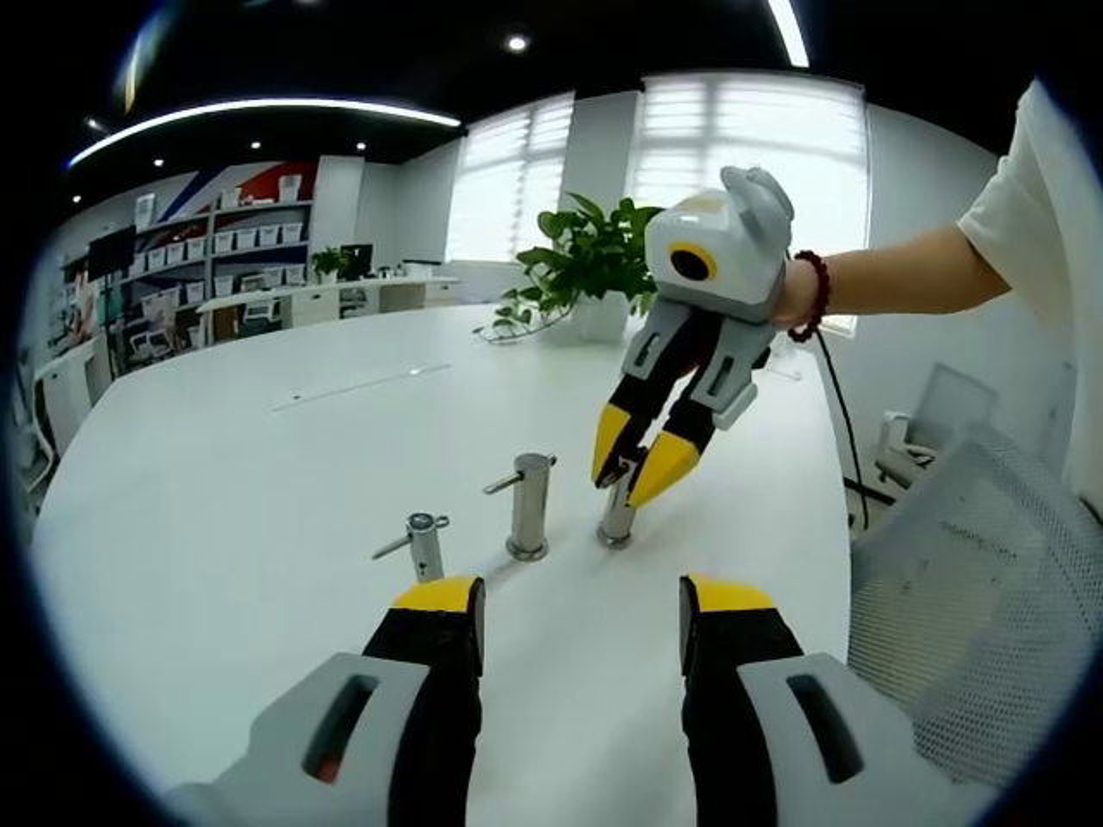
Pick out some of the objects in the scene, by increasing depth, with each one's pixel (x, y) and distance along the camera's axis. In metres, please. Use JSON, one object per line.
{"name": "green potted plant", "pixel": [593, 271], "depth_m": 0.755}
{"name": "green potted plant", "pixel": [328, 262], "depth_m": 2.442}
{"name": "black monitor", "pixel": [359, 255], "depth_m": 2.839}
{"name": "white window blind", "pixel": [509, 171], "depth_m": 3.056}
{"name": "white storage box", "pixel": [295, 274], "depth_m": 3.441}

